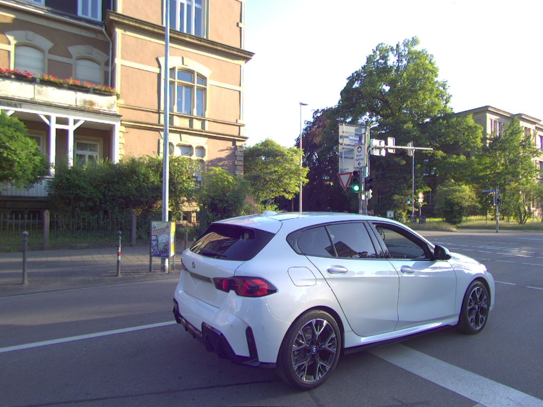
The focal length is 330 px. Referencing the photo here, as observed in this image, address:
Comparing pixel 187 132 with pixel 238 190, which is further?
pixel 187 132

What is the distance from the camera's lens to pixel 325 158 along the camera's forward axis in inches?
2474

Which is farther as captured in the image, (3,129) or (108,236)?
(108,236)

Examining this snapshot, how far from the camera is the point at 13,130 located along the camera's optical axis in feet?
36.1

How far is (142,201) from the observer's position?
1457 cm

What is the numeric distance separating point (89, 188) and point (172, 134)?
21.9 feet

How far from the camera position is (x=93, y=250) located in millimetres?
11169

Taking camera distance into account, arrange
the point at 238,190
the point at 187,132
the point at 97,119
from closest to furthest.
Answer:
the point at 238,190
the point at 97,119
the point at 187,132

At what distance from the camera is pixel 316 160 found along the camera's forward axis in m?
65.0

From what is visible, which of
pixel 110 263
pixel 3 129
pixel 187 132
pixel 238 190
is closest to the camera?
pixel 110 263

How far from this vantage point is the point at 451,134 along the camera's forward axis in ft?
153

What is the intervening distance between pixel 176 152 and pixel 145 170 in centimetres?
494

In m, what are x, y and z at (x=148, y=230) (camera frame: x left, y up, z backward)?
(3.15, -0.66, -8.42)

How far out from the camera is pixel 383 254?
419 cm

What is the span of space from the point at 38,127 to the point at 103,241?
8.05m

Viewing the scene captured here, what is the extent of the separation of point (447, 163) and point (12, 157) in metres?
47.3

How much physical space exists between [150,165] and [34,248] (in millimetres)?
5441

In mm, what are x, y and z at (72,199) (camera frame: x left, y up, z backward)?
(7879, 158, -12908)

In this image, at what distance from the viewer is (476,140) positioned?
45151mm

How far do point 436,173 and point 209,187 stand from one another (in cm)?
5098

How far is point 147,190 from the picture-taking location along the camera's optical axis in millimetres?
13789

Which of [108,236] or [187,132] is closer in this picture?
[108,236]

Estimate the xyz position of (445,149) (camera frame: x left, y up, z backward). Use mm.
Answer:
(-26390, 7889, -52060)
